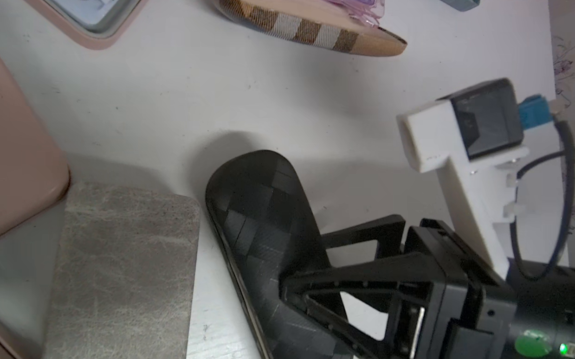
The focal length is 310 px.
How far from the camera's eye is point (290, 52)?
25.2cm

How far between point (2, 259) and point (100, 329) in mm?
64

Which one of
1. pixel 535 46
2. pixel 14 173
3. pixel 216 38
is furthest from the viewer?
pixel 535 46

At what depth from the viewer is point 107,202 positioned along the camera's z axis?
0.14m

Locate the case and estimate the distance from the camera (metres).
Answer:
(277, 275), 0.193 metres

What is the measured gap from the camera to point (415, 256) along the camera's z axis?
0.18m

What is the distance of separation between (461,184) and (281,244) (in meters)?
0.10

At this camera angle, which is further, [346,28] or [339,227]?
[339,227]

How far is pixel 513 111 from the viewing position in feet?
0.55

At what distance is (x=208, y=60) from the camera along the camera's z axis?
0.690ft

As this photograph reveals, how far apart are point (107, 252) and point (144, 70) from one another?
105 millimetres

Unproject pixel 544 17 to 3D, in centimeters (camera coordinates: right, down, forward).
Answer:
(38.5, -22.9, 56.1)

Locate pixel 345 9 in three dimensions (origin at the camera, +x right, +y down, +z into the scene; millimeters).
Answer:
(41, -118, 251)

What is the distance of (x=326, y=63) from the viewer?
0.897 feet

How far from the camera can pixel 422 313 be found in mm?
157

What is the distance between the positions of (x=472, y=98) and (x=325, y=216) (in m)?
0.12

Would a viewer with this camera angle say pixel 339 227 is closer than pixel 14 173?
No

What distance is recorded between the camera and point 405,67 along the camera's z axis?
33.4 cm
